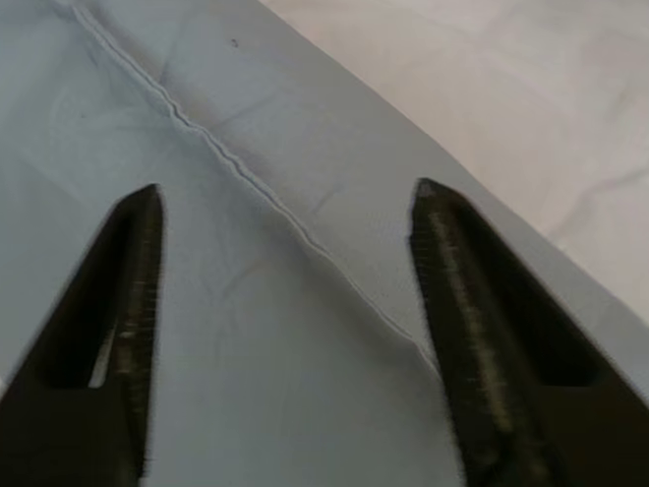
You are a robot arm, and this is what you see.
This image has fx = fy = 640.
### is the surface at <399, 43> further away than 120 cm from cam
no

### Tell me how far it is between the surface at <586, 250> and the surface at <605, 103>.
16.1 cm

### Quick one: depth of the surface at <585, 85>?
62.5 cm

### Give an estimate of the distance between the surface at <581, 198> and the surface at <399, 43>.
21.3 cm

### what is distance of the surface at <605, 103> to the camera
61.9 cm

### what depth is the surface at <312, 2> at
61.2 cm

